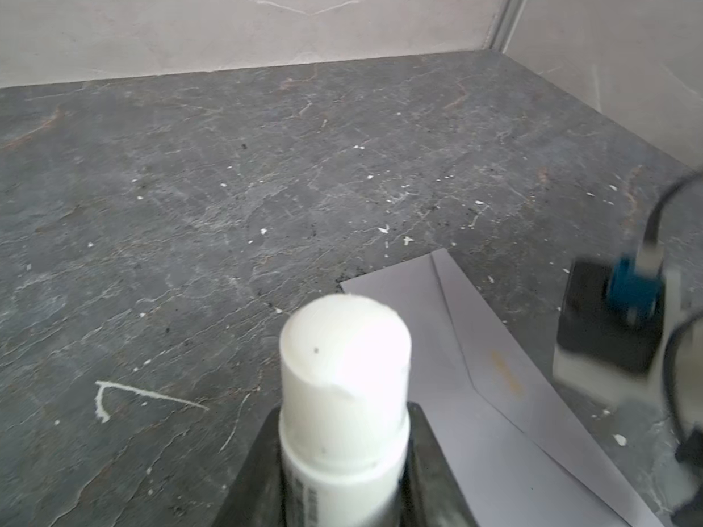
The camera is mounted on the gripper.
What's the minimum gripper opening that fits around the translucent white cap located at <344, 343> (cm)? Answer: 2.1 cm
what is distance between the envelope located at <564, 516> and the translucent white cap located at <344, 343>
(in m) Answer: 0.248 m
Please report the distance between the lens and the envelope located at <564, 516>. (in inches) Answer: 8.7 in
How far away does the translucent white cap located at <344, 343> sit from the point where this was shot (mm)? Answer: 63 mm
